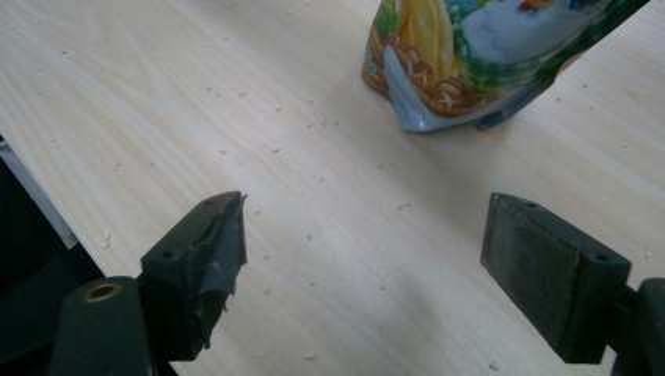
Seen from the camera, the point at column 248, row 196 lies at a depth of 14.8 centimetres.
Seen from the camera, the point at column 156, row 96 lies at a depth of 17.2 centimetres.
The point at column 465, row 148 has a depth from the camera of 16.8 centimetres.
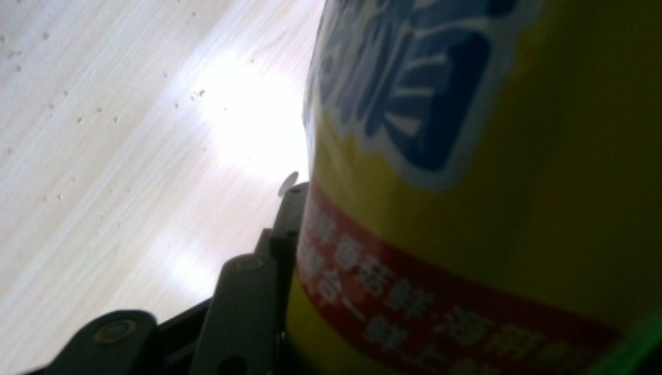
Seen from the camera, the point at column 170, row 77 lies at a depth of 23.7 centimetres.
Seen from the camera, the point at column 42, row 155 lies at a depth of 20.0 centimetres.
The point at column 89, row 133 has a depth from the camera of 21.5 centimetres.
